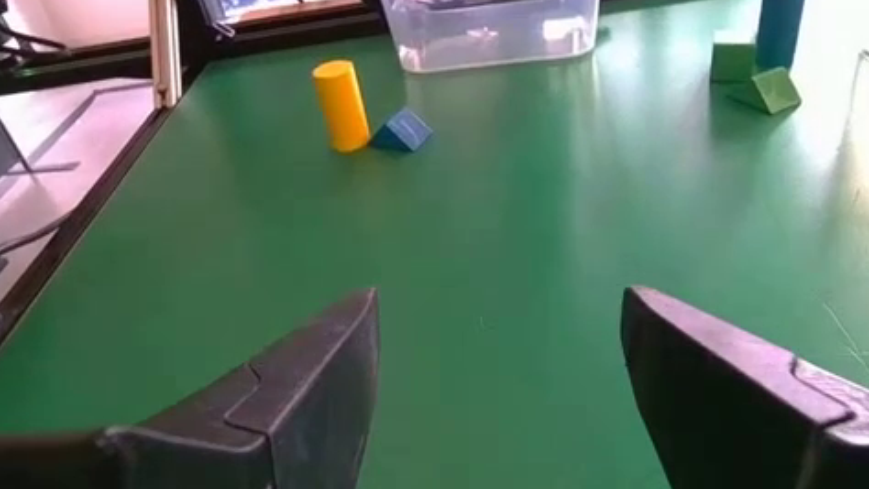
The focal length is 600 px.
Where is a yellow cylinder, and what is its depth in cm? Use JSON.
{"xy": [336, 79], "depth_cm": 42.3}
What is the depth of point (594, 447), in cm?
23.5
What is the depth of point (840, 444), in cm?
5.6
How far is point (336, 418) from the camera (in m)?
0.080
